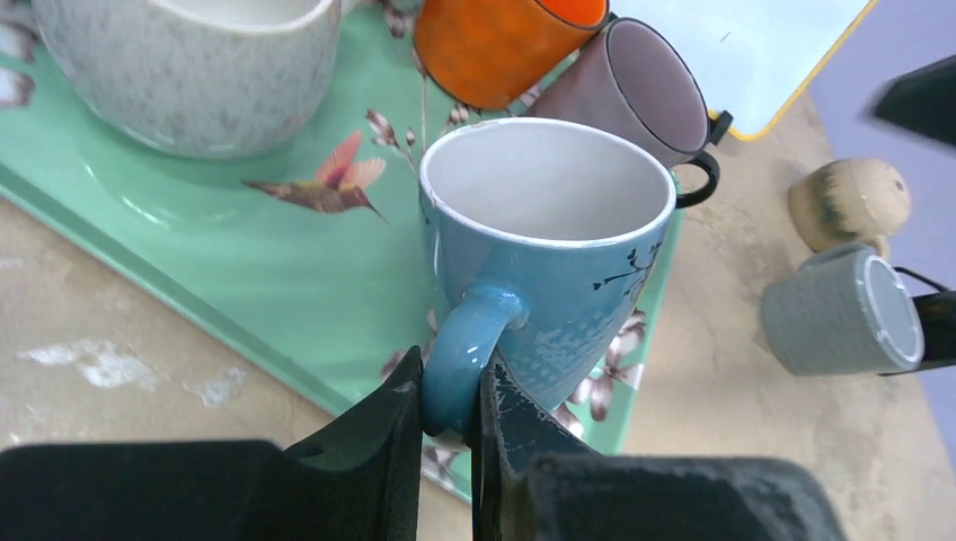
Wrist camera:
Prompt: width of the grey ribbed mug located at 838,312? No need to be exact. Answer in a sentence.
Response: The grey ribbed mug located at 838,312 has a width of 12 centimetres.

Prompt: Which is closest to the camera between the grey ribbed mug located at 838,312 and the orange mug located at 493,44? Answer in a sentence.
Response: Between the orange mug located at 493,44 and the grey ribbed mug located at 838,312, the nearer to the camera turns out to be the orange mug.

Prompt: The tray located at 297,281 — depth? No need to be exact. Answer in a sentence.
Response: The z-distance from the camera to the tray located at 297,281 is 22 centimetres.

